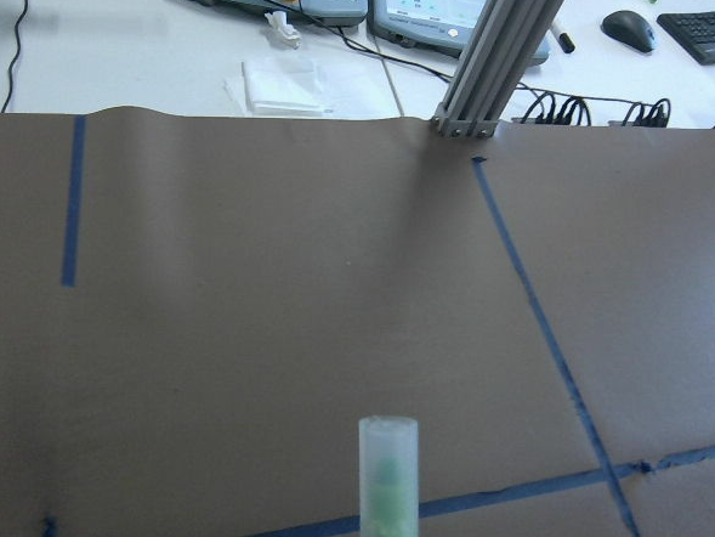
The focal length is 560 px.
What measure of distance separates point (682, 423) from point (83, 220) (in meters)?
0.539

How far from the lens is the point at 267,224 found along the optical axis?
51.1 centimetres

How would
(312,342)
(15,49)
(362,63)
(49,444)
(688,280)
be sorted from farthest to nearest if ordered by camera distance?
(362,63)
(15,49)
(688,280)
(312,342)
(49,444)

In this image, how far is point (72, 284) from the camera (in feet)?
1.422

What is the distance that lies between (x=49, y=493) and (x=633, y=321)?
505 millimetres

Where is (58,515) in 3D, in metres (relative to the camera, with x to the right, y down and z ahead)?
(-0.184, 0.153, 0.342)

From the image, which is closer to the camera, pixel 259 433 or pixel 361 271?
pixel 259 433

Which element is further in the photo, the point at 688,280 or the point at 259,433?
the point at 688,280

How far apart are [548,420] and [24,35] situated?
30.41 inches

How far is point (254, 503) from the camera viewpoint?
14.64 inches

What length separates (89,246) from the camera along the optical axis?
45.6cm

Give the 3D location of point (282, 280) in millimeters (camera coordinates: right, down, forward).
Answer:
(-64, 10, 480)

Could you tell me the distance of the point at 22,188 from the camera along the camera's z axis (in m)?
0.473

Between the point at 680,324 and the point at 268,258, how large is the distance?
403mm

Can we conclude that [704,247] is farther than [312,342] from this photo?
Yes

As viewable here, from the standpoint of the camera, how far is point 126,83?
2.367 feet

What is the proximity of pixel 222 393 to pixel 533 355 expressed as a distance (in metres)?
0.266

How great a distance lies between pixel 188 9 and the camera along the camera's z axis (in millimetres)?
838

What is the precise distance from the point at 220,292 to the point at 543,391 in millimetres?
281

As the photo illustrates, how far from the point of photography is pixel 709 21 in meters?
1.178

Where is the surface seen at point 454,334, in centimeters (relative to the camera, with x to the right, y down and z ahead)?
(8.4, 5.7, 48.8)

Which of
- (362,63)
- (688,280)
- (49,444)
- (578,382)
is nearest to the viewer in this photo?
(49,444)

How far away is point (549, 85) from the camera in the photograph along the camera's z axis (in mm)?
934
